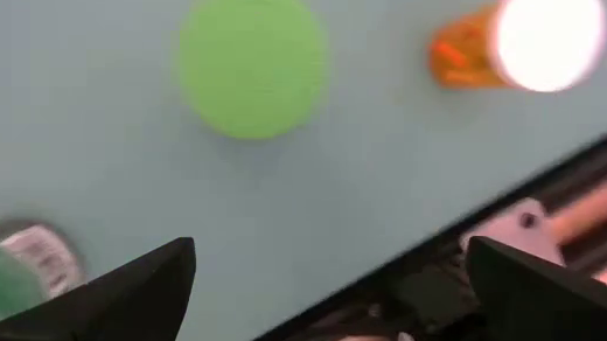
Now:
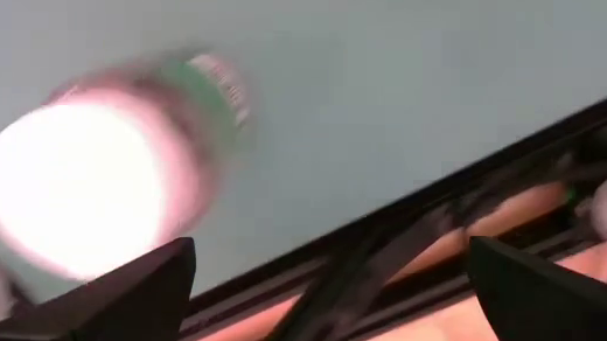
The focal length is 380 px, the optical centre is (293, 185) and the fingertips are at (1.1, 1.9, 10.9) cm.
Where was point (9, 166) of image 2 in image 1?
out of view
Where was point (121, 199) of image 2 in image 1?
out of view
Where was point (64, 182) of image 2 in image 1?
out of view
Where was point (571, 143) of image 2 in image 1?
[378, 292]
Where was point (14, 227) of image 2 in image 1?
out of view
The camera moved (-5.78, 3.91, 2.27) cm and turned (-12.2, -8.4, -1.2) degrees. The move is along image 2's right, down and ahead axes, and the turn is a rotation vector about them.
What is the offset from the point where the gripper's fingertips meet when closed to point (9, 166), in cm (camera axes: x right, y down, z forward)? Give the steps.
In image 1: out of view, so can't triangulate
Depth by eye ~ 10.1 cm
Right of the camera = (x - centre x) * depth / focal length = (9 - 293) * 10.1 / 380 = -7.5 cm
Down from the camera = (y - centre y) * depth / focal length = (166 - 185) * 10.1 / 380 = -0.5 cm
From the fingertips = (right, down, depth) - fingertips = (-7.5, -0.5, 10.1) - (1.1, 1.9, 10.9) = (-8.6, -2.4, -0.8) cm
Between the fingers? no
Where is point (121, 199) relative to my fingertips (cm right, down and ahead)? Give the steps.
In image 1: out of view, so can't triangulate
Depth by eye ~ 10.3 cm
Right of the camera = (x - centre x) * depth / focal length = (121 - 293) * 10.3 / 380 = -4.7 cm
Down from the camera = (y - centre y) * depth / focal length = (199 - 185) * 10.3 / 380 = 0.4 cm
From the fingertips = (right, down, depth) - fingertips = (-4.7, 0.4, 10.3) - (1.1, 1.9, 10.9) = (-5.8, -1.5, -0.6) cm
Between the fingers? no
